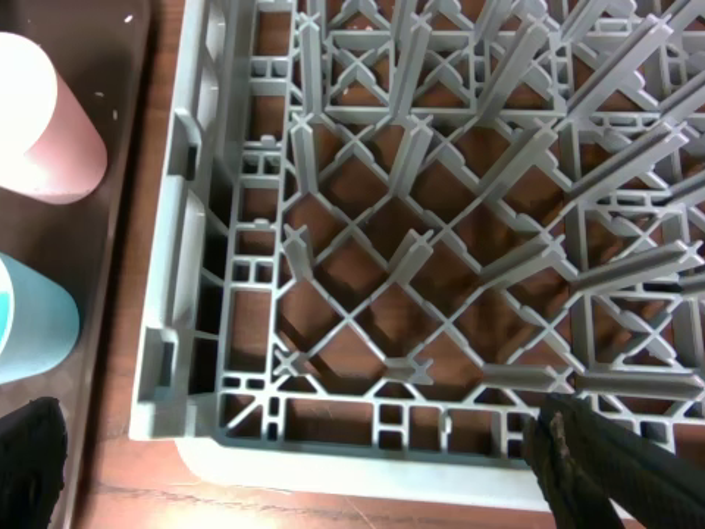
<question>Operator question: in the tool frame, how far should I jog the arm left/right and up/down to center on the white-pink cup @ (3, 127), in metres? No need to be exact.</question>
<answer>Left by 0.16 m, up by 0.03 m.</answer>
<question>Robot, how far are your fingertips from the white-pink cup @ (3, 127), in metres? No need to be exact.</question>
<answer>Roughly 0.25 m.</answer>
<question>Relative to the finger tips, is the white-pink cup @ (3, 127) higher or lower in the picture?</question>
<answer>Higher.</answer>
